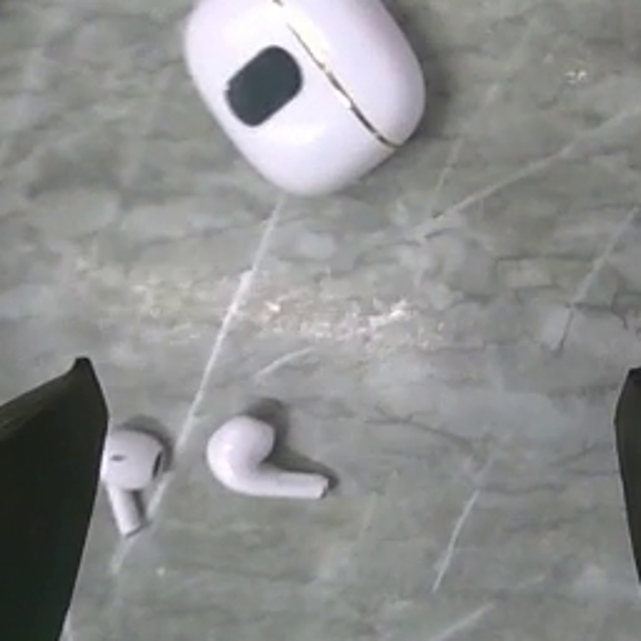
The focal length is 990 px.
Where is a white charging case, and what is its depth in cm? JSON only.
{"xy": [304, 66], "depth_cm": 20.9}
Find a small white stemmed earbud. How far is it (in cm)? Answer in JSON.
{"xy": [241, 444], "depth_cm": 24.7}
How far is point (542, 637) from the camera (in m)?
0.248
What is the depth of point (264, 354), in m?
0.252
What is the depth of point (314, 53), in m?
0.208
